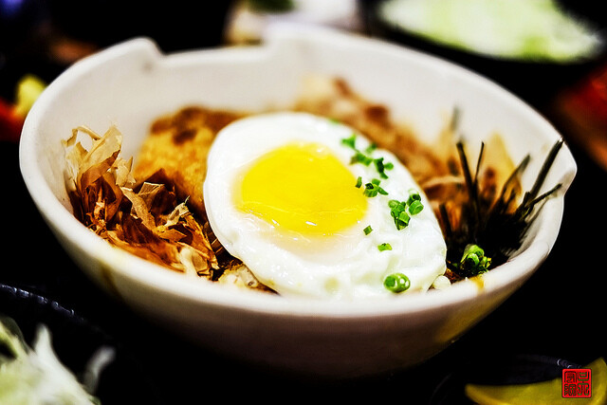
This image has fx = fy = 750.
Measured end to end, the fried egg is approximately 90 mm.
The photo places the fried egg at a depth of 255 mm.
